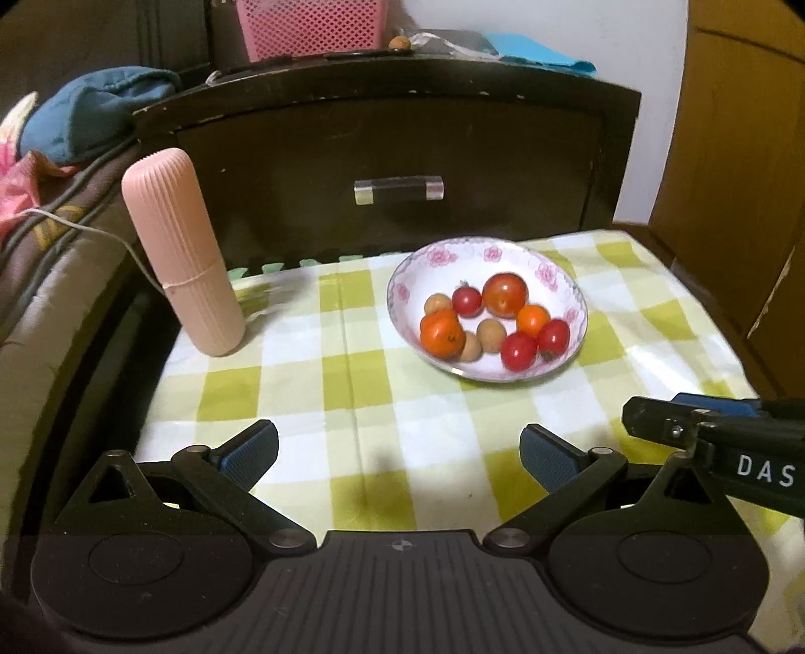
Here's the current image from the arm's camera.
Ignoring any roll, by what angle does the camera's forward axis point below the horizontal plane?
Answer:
Roughly 46°
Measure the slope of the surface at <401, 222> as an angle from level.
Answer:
Roughly 87°
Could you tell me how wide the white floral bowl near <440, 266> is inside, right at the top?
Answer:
Roughly 175 millimetres
